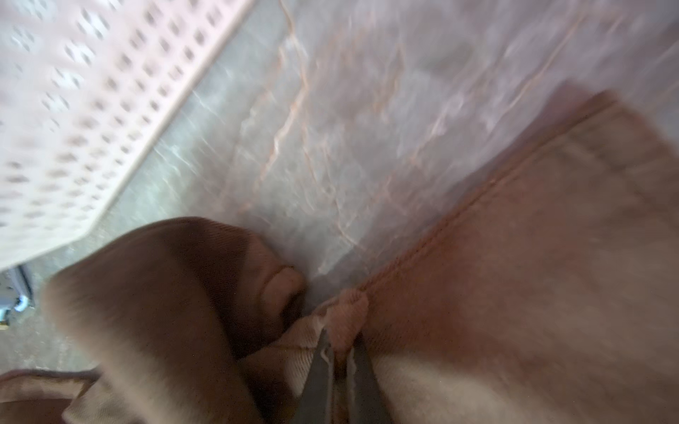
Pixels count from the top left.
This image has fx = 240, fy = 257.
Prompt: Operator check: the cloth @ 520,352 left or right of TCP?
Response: right

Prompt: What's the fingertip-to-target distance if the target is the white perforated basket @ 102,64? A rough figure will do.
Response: ~13 cm

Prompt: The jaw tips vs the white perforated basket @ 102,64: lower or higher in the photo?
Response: lower

